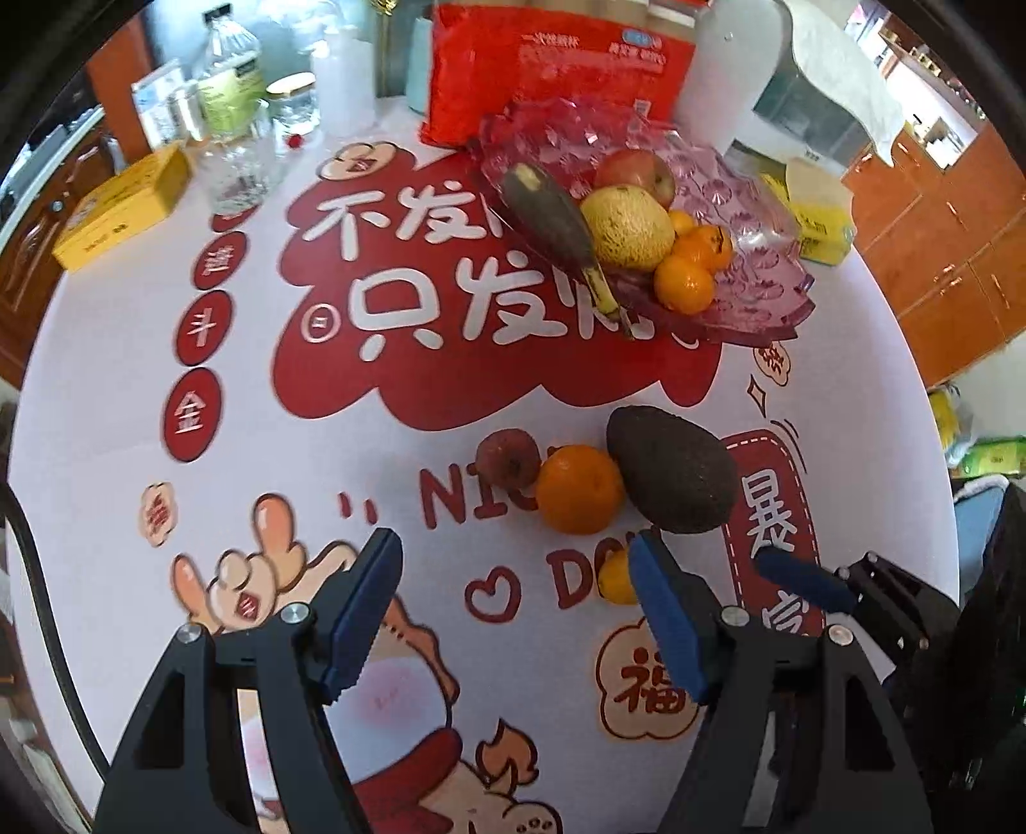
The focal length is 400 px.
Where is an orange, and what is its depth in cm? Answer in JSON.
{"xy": [578, 487], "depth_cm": 17.9}
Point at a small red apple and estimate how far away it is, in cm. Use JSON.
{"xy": [628, 166], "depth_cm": 24.3}
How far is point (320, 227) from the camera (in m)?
0.249
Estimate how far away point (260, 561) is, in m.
0.175
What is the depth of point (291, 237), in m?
0.243
